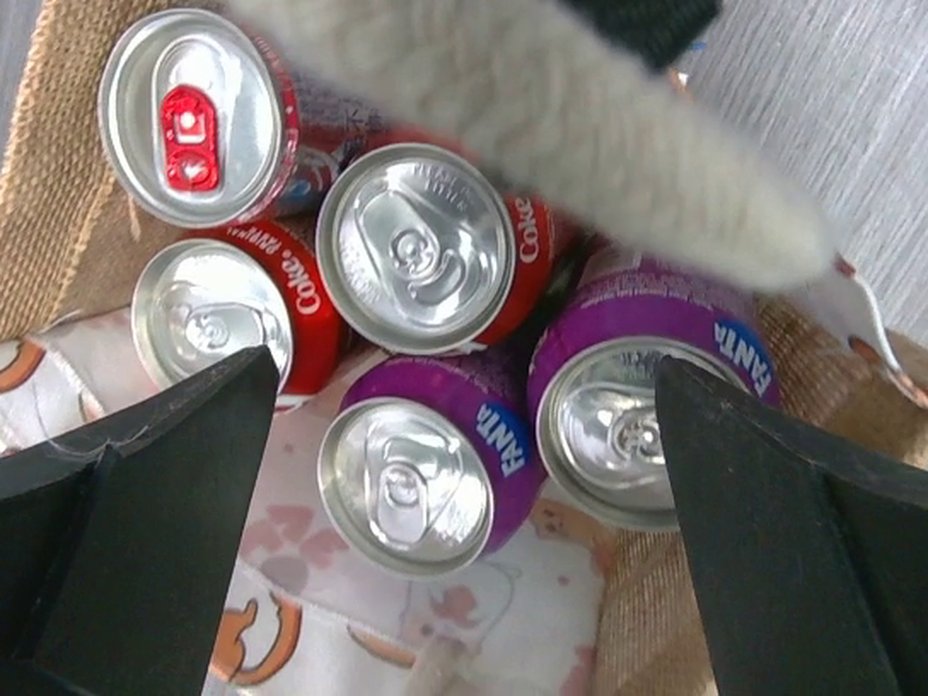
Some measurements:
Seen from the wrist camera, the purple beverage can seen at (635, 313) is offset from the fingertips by 4.1cm right.
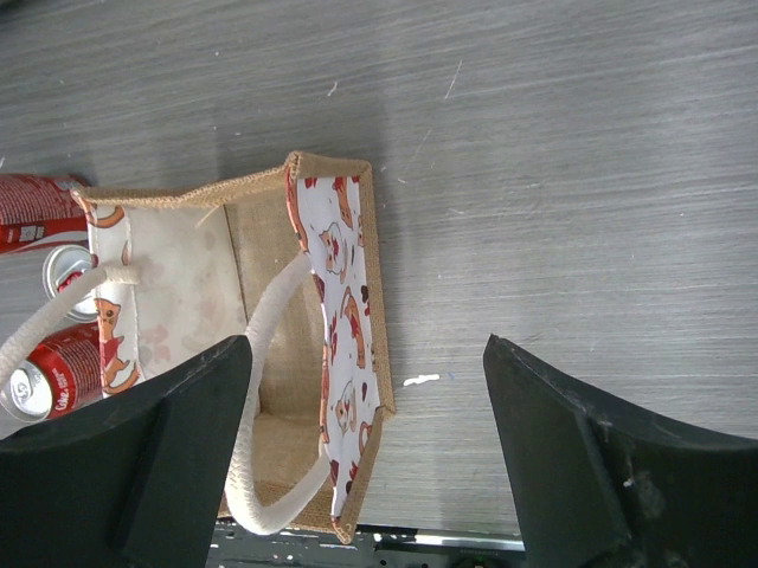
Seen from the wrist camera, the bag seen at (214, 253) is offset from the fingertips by 12.2cm left.
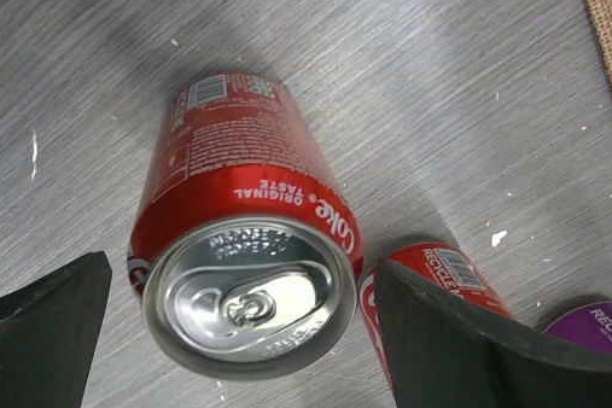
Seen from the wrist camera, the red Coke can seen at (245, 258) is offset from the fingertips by 0.2cm right.
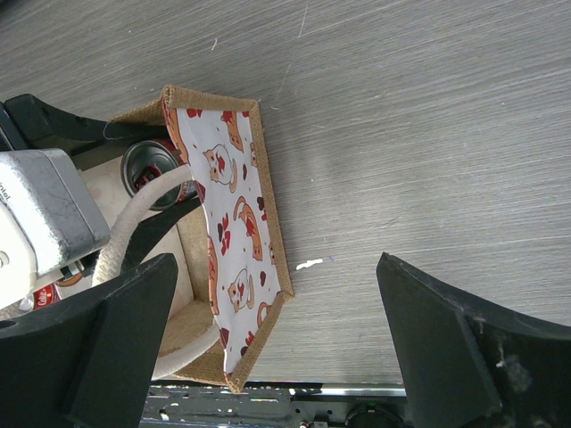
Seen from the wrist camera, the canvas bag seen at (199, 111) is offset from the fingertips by 5.8cm left.
